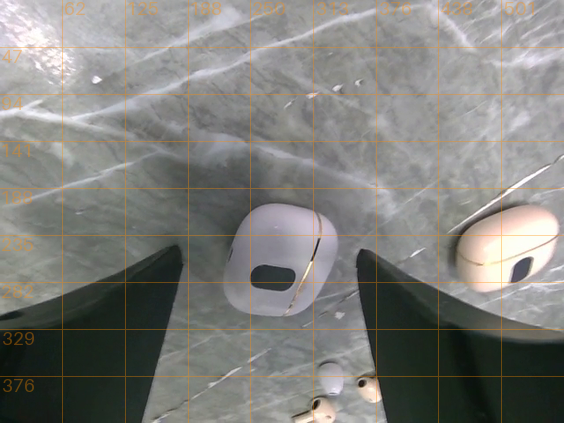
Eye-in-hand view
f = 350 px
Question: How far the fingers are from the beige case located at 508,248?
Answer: 0.123m

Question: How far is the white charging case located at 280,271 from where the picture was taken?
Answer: 0.140m

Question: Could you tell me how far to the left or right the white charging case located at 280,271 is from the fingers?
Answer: right 0.006m

